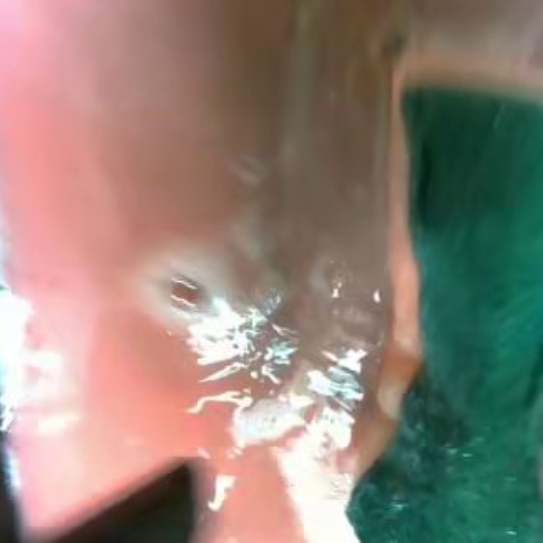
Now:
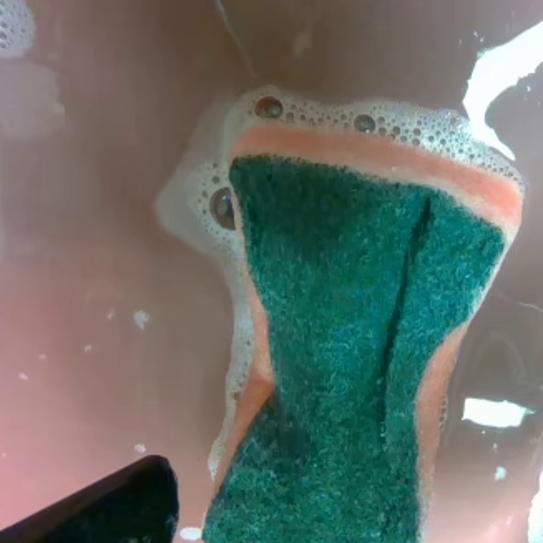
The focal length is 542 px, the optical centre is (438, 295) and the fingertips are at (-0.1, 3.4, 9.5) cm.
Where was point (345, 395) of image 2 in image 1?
[513, 374]
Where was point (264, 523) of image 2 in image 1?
[401, 512]
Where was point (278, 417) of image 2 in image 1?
[425, 395]
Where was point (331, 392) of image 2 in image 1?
[498, 370]
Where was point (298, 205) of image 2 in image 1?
[486, 136]
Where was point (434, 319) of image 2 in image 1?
out of view
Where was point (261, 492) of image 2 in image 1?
[405, 474]
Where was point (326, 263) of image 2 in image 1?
[512, 211]
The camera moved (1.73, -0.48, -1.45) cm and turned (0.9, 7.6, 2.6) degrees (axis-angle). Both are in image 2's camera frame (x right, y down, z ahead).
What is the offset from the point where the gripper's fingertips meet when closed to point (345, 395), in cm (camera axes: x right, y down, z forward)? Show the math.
Match in image 1: (513, 374)
Lens distortion: small
With the camera's turn undone = (513, 374) rotated by (-0.9, -7.6, -2.6) degrees = (444, 380)
Parallax in x = 444 − 345 = 99 px
Pixels from centre = 444 − 438 = 6 px
Depth = (focal length × move right − pixels from centre × move ahead) / parallax = (542 × 1.73 − 6 × (-1.45)) / 99 = (937.66 − (-8.7)) / 99 = 946.36 / 99 = 9.6 cm
Right of the camera = (x − centre x) × depth / focal length = (345 − 438) × 9.6 / 542 = -1.6 cm
Down from the camera = (y − centre y) × depth / focal length = (395 − 295) × 9.6 / 542 = 1.8 cm
Offset = (right, down, depth) − fingertips = (-1.6, 1.8, 9.6) − (-0.1, 3.4, 9.5) = (-1.5, -1.6, 0.1) cm
Between the fingers? maybe
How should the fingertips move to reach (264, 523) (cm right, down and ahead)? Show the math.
Match in image 1: (401, 512)
Lens distortion: small
With the camera's turn undone = (401, 512) rotated by (-0.9, -7.6, -2.6) degrees = (338, 529)
Parallax in x = 338 − 264 = 74 px
Pixels from centre = 338 − 438 = -100 px
Depth = (focal length × move right − pixels from centre × move ahead) / parallax = (542 × 1.73 − (-100) × (-1.45)) / 74 = (937.66 − 145) / 74 = 792.66 / 74 = 10.7 cm
Right of the camera = (x − centre x) × depth / focal length = (264 − 438) × 10.7 / 542 = -3.4 cm
Down from the camera = (y − centre y) × depth / focal length = (523 − 295) × 10.7 / 542 = 4.5 cm
Offset = (right, down, depth) − fingertips = (-3.4, 4.5, 10.7) − (-0.1, 3.4, 9.5) = (-3.3, 1.1, 1.2) cm
Between the fingers? maybe
